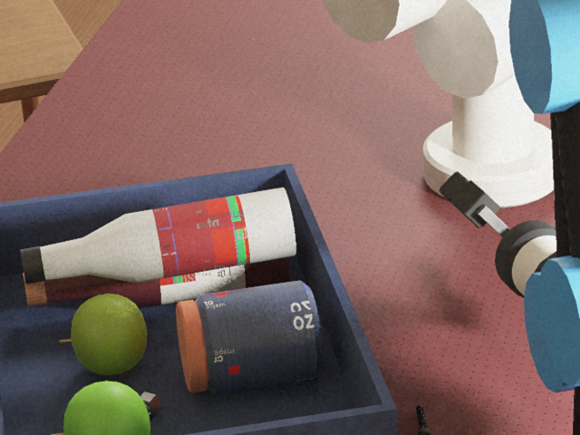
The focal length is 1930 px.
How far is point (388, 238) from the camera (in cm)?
180.3
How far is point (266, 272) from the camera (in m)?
1.695
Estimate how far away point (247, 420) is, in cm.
155.9
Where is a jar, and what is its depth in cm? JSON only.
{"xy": [249, 337], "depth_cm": 154.8}
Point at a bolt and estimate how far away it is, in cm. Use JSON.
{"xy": [421, 421], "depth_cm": 154.0}
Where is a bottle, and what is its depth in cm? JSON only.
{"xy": [174, 241], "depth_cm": 162.4}
